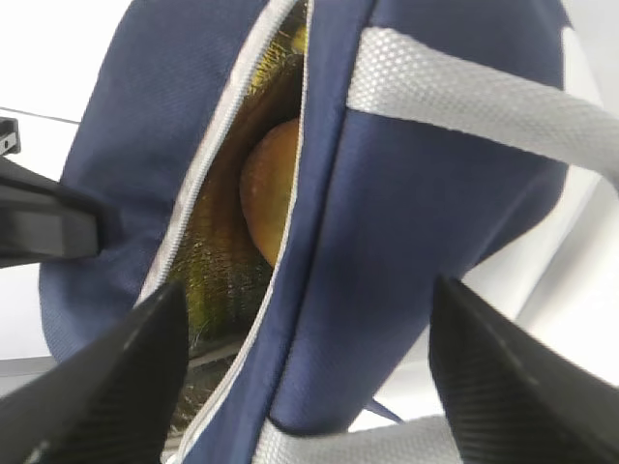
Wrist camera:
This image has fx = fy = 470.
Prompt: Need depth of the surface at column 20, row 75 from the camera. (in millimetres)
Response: Roughly 652 millimetres

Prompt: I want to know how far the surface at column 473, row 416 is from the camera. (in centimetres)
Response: Roughly 9.5 centimetres

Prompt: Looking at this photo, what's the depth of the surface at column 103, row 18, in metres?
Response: Roughly 0.642 metres

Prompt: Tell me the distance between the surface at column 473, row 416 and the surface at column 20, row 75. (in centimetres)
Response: Roughly 73.9 centimetres

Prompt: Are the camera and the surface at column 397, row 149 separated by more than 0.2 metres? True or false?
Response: False

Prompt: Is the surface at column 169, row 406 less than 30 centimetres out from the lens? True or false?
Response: True

